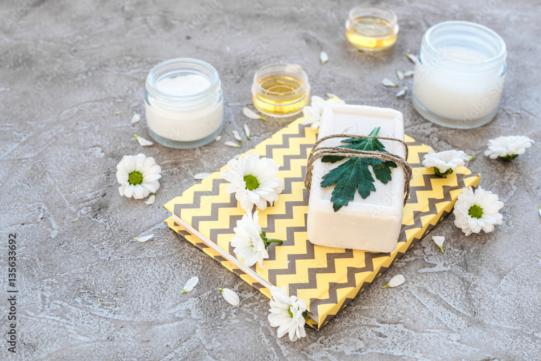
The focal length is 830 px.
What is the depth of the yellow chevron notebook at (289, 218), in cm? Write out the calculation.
Endpoints: (165, 220), (479, 175)
Actual size ≈ 23.3 cm
Apparent size = sqrt((479 - 165)^2 + (220 - 175)^2) = 317 px
Depth = focal length * actual size / apparent size = 830 * 23.3 / 317 = 61.0 cm
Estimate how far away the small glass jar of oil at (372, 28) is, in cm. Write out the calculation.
Endpoints: (345, 28), (398, 28)
Actual size ≈ 5.0 cm
Apparent size = 398 - 345 = 53 px
Depth = focal length * actual size / apparent size = 830 * 5.0 / 53 = 78.3 cm
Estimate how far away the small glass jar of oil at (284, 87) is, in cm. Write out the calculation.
Endpoints: (251, 89), (310, 89)
Actual size ≈ 5.1 cm
Apparent size = 310 - 251 = 59 px
Depth = focal length * actual size / apparent size = 830 * 5.1 / 59 = 71.7 cm
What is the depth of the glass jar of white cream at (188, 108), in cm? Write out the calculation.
Endpoints: (183, 57), (183, 148)
Actual size ≈ 7.4 cm
Apparent size = 148 - 57 = 91 px
Depth = focal length * actual size / apparent size = 830 * 7.4 / 91 = 67.5 cm
